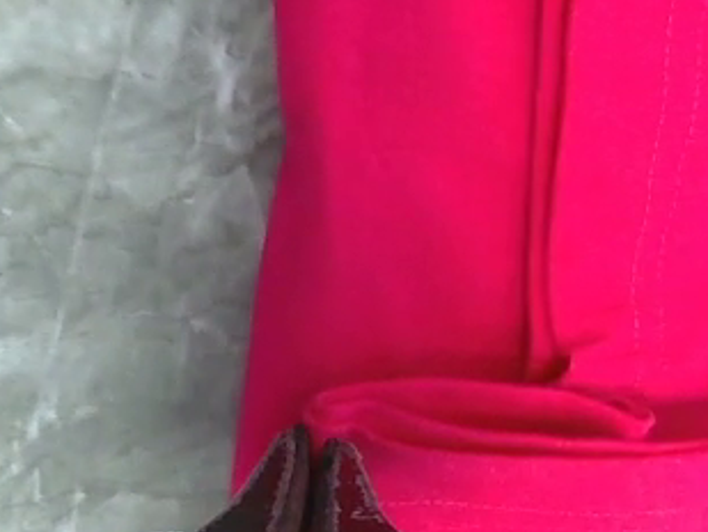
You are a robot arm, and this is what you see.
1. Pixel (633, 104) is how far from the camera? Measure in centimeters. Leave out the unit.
15.7
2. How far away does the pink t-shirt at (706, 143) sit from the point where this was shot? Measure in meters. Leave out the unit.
0.162
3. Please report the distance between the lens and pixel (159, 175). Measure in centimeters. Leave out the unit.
14.6
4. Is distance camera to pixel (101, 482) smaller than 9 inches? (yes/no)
Yes.
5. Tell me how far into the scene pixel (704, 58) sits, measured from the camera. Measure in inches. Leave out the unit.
6.2
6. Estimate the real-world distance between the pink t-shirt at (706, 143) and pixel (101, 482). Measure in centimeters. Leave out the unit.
12.5
